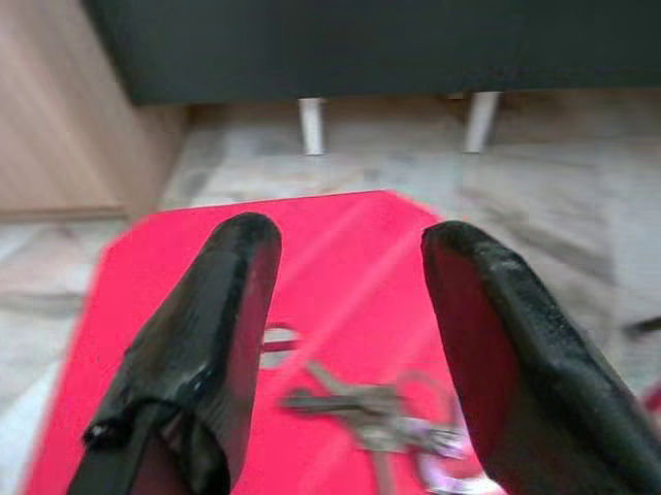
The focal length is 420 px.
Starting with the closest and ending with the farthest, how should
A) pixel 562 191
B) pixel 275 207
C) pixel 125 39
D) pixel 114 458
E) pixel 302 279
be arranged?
pixel 114 458 < pixel 302 279 < pixel 275 207 < pixel 125 39 < pixel 562 191

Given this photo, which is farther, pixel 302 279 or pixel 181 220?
pixel 181 220

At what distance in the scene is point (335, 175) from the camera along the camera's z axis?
1.031 metres

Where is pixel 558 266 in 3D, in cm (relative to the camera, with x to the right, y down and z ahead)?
(47.5, 5.4, 81.6)

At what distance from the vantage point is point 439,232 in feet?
0.299

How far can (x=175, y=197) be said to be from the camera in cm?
102.5

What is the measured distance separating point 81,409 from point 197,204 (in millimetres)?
794

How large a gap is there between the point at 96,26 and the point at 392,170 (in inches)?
26.92

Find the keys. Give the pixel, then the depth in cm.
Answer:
[386, 418], 21.6 cm

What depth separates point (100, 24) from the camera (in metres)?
0.771

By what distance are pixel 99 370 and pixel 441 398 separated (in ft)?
0.679

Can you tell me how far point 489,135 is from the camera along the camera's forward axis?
1084mm

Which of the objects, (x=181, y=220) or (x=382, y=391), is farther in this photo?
(x=181, y=220)

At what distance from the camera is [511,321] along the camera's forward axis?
61 mm

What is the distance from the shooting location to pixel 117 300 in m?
0.295

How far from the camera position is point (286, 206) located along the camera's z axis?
1.127ft

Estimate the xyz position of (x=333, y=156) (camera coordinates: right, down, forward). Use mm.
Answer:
(30, -219, 1084)

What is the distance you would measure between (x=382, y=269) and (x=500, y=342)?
0.748ft
